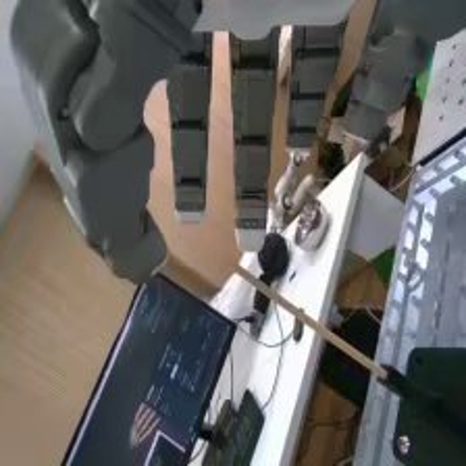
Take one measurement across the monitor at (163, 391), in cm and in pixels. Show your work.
Actual size ≈ 32.2 cm
Opposite edges: (104, 366), (205, 410)
Size in the image = √((205 − 104)² + (410 − 366)²) = 110 px
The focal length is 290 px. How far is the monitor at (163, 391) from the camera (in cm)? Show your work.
Depth = focal length × actual size ÷ size in the image = 290 × 32.2 ÷ 110 = 84.9 cm
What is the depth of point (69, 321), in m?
2.39
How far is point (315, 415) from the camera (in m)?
1.71
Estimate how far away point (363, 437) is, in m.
0.27
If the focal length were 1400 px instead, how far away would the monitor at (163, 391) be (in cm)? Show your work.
Depth = focal length × actual size ÷ size in the image = 1400 × 32.2 ÷ 110 = 409.8 cm
